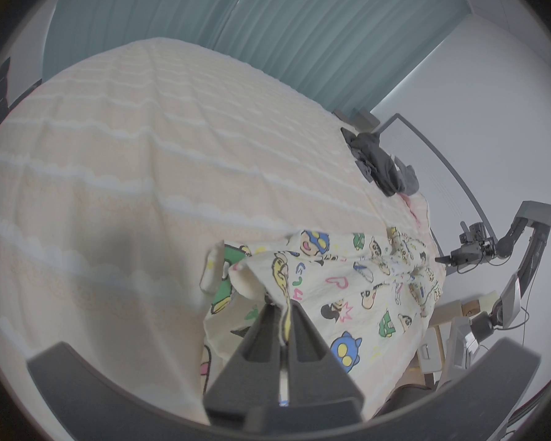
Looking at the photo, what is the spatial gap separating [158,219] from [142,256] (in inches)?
1.31

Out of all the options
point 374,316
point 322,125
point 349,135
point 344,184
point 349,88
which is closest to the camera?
point 374,316

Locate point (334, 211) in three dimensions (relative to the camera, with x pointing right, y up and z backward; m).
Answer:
(0.105, 0.016, -0.273)

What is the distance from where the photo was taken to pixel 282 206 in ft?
0.68

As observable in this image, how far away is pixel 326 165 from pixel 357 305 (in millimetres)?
321

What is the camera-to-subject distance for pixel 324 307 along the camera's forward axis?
0.11 meters

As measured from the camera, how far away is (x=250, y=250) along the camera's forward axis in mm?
145

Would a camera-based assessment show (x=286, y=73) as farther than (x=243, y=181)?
Yes

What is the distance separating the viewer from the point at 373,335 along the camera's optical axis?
5.83 inches

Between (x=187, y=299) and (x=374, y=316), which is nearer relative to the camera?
(x=187, y=299)

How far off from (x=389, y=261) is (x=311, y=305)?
210 mm

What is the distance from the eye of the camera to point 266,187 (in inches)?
8.24

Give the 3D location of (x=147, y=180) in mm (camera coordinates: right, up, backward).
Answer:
(-121, 37, -124)

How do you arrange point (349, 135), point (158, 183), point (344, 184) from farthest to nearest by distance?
point (349, 135), point (344, 184), point (158, 183)

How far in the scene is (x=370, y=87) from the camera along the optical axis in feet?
3.94

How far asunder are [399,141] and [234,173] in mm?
1698

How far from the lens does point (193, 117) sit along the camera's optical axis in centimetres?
20.6

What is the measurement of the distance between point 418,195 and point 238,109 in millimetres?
1100

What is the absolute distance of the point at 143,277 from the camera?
9.1cm

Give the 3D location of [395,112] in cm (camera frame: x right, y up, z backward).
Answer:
(122.4, 111.2, -116.6)

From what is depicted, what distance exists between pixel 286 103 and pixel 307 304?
679mm

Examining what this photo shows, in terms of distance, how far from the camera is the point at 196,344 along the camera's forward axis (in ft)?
0.28

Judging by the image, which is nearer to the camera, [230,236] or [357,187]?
[230,236]
